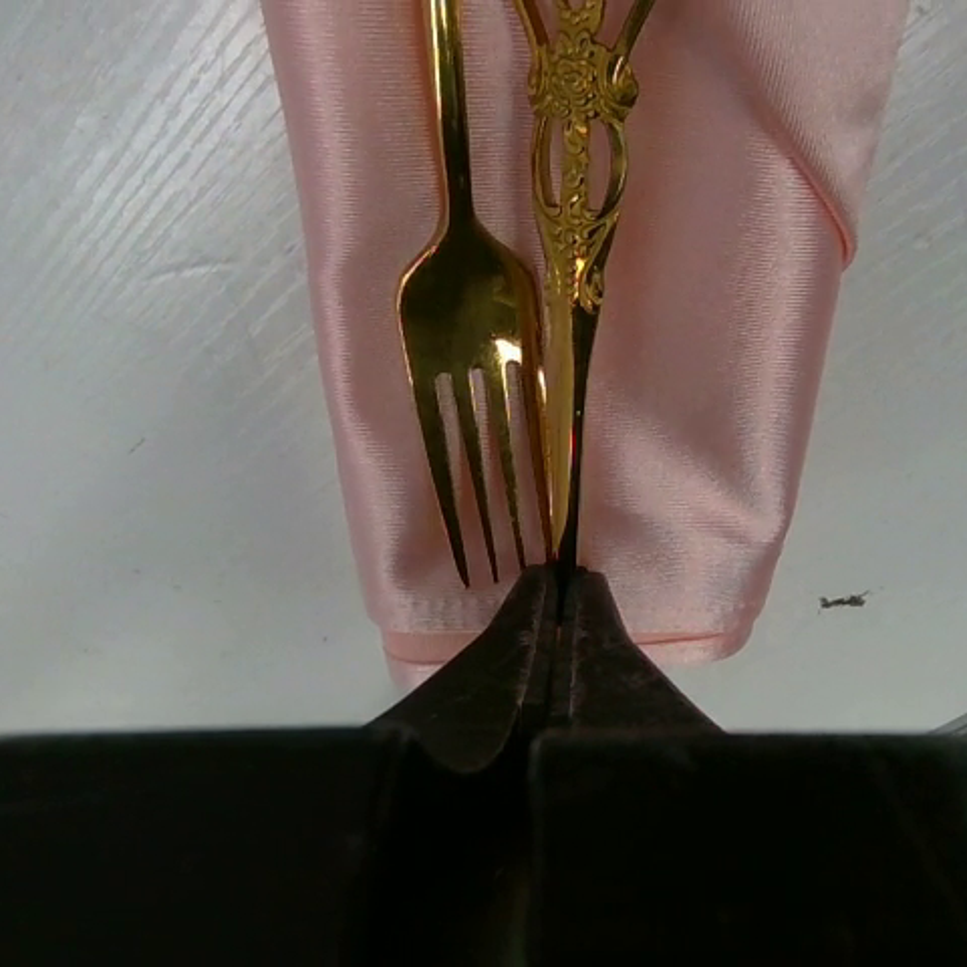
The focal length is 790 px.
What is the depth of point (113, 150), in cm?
12.1
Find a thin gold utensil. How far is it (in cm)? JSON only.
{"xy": [581, 79], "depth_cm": 10.8}
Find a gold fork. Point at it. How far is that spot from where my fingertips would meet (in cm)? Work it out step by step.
Where the fingertips would meet: pixel (566, 581), depth: about 14.9 cm
Gold fork: pixel (468, 301), depth: about 13.3 cm
Forward = object depth - fingertip depth = 13.3 - 14.9 = -1.6 cm
Right of the fingertips: about -1.6 cm
Down from the fingertips: about -4.9 cm
Distance = sqrt(forward^2 + right^2 + down^2) = sqrt((-1.6)^2 + (-1.6)^2 + (-4.9)^2) = 5.4 cm
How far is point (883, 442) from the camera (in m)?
0.169
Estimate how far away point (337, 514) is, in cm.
16.8
